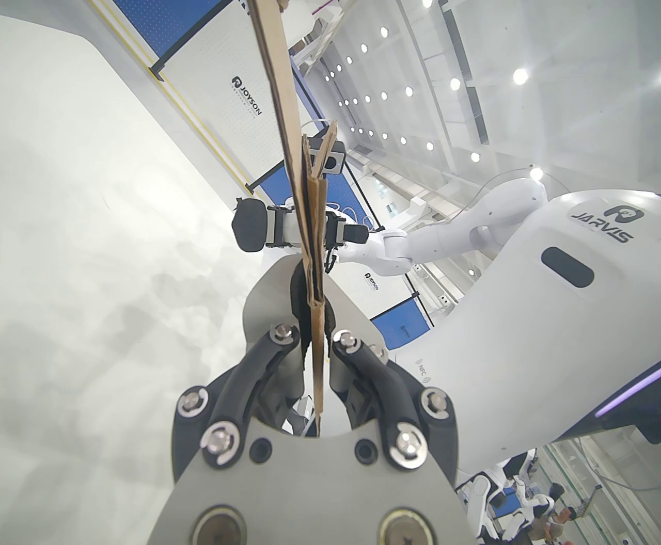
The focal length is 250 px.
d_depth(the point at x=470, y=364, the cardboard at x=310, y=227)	0.8 feet
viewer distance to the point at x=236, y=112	8.4 feet
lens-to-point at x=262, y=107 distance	8.3 feet
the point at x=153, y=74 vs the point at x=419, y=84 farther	The point at x=419, y=84
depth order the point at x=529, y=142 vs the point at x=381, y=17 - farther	The point at x=381, y=17
